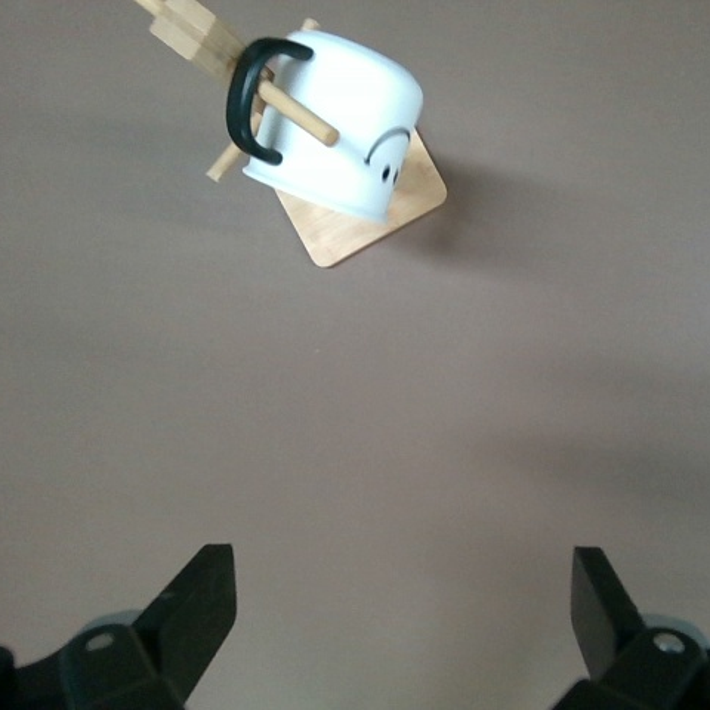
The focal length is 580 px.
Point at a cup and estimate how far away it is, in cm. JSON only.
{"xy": [354, 88], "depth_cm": 30.8}
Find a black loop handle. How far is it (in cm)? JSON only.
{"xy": [259, 52], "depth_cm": 28.8}
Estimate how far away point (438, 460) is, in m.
0.636
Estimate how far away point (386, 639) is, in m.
0.668
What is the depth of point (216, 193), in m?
0.621
